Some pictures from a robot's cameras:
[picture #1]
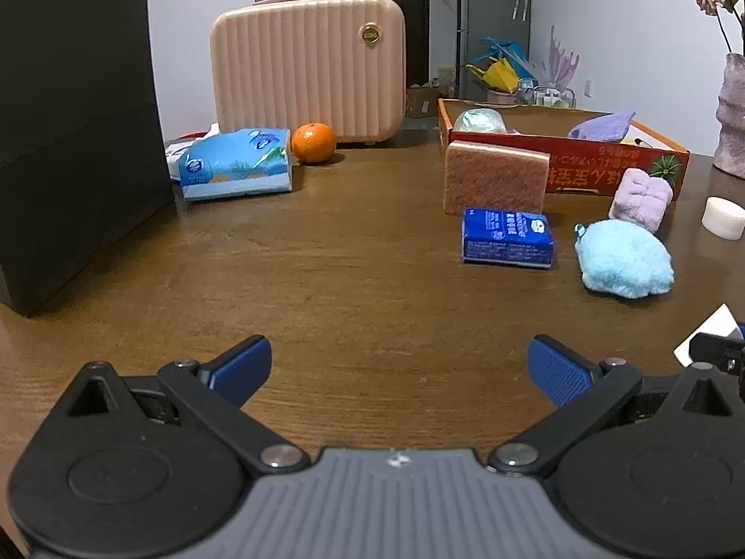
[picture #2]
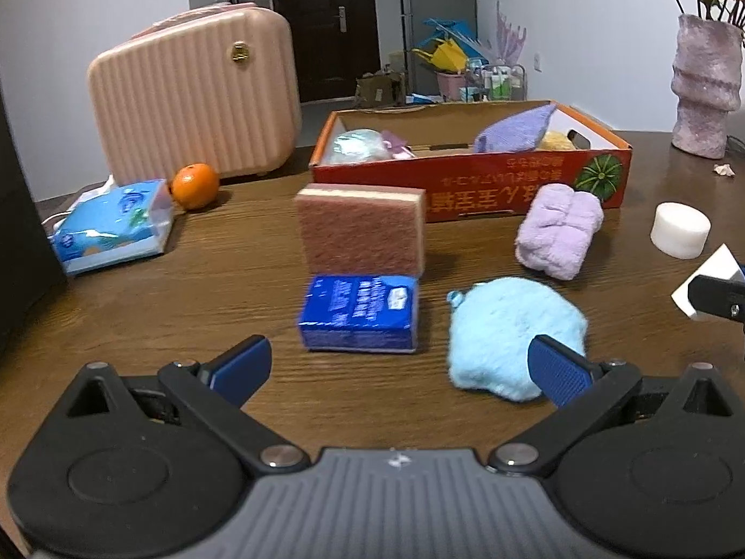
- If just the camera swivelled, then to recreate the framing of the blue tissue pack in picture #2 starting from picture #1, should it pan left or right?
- Right
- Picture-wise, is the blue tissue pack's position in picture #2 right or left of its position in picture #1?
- Left
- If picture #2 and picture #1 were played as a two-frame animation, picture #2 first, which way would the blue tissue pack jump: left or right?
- Right
